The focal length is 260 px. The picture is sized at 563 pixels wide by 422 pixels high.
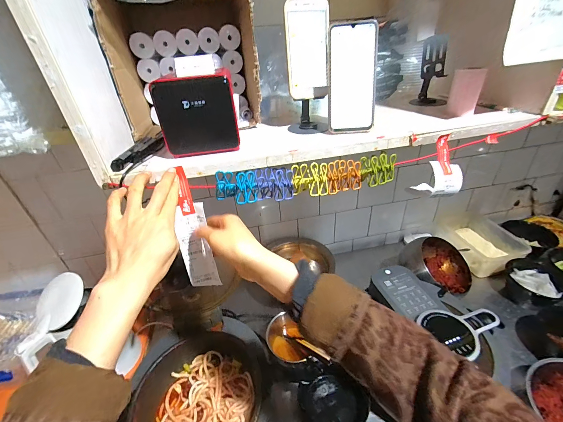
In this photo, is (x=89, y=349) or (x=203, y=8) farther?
(x=203, y=8)

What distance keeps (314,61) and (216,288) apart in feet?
1.798

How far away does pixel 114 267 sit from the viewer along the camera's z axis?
30.4 centimetres

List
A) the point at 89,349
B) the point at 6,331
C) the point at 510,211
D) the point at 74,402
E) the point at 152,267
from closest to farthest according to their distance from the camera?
the point at 74,402, the point at 89,349, the point at 152,267, the point at 6,331, the point at 510,211

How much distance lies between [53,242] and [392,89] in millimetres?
1133

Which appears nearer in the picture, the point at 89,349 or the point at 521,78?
the point at 89,349

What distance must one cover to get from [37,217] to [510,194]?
6.152 ft

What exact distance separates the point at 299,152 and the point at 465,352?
0.533 m

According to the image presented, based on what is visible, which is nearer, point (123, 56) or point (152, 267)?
point (152, 267)

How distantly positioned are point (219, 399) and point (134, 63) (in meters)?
0.755

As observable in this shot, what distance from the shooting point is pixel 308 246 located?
3.220 ft

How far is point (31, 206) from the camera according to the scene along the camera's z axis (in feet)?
2.567

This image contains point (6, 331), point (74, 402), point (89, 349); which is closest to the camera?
point (74, 402)

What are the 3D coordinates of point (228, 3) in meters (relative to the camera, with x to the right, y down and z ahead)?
(-0.107, -0.420, 0.523)

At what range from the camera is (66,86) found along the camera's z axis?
12.38 inches

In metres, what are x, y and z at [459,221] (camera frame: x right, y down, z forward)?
(0.837, 0.047, 1.217)

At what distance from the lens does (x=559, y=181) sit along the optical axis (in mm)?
1249

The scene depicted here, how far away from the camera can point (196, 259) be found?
0.432m

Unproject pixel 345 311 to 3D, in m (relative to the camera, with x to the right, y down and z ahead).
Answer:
(0.073, 0.114, 0.294)

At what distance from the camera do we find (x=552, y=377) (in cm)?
65.5

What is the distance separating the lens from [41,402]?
0.217 metres

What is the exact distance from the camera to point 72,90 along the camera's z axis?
322 mm

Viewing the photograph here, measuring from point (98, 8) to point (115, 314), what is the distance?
1.518 ft
